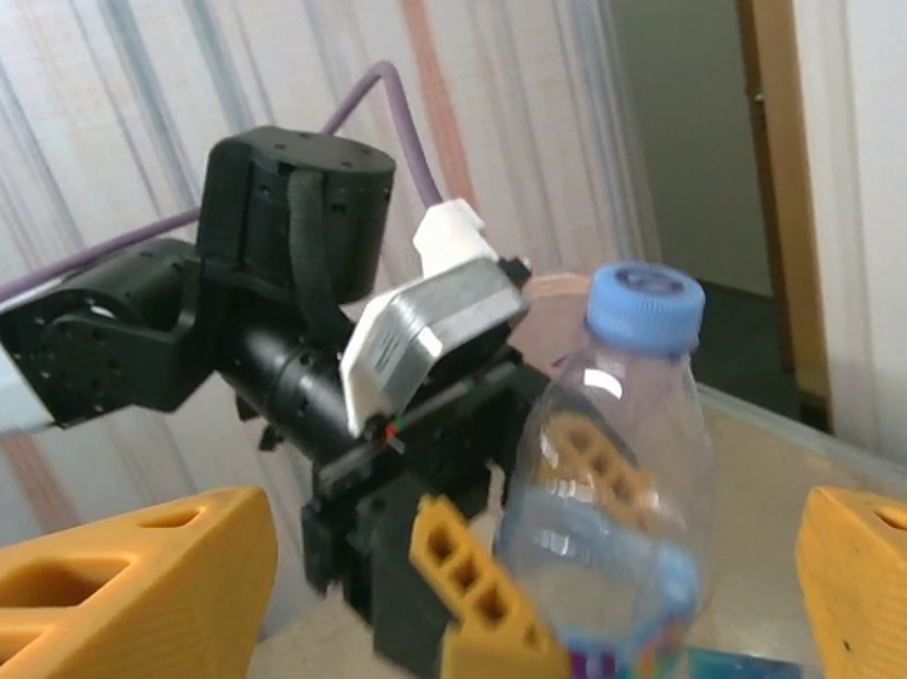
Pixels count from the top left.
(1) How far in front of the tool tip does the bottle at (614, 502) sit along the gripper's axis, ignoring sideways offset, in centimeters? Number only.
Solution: 7.8
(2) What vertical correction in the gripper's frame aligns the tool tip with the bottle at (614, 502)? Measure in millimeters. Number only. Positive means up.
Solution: -76
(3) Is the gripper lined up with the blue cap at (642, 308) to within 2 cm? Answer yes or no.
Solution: no
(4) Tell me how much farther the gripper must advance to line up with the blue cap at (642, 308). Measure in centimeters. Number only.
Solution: 8.9
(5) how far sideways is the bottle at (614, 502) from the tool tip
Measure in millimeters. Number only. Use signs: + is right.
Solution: 22
